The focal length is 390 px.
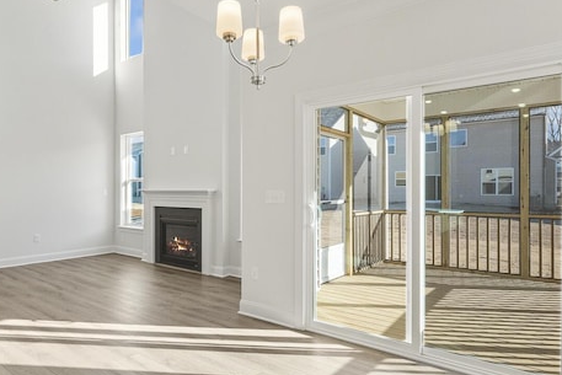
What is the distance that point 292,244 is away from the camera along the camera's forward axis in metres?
3.62

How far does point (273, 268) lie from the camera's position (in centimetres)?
376

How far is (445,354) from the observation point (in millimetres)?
2897

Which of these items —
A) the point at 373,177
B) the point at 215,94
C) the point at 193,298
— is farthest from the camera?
the point at 215,94

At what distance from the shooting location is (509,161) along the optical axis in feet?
9.08

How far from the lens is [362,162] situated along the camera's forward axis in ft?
11.4

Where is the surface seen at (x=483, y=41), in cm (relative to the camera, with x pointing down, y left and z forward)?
(-98, -135, 270)

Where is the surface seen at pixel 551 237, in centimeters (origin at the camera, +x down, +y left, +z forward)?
(33, -174, 263)

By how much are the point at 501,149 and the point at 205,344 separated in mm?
2662

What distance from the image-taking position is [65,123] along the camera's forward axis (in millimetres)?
6720

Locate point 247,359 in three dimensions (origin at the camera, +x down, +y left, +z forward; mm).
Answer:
(1290, 254, 2909)

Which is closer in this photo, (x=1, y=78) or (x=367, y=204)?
(x=367, y=204)

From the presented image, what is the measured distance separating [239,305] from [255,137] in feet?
5.97

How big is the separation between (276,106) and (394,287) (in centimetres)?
192

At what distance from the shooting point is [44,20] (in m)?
6.38

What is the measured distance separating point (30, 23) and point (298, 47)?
205 inches

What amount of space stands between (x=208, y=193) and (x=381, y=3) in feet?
11.8

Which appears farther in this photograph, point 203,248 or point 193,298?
point 203,248

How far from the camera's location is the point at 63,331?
3384 mm

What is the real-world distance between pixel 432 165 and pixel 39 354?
3.31 meters

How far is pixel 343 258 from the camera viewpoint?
3.62m

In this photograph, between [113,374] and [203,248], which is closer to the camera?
[113,374]

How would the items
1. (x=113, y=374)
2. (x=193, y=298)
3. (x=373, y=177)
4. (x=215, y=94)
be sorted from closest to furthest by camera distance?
1. (x=113, y=374)
2. (x=373, y=177)
3. (x=193, y=298)
4. (x=215, y=94)
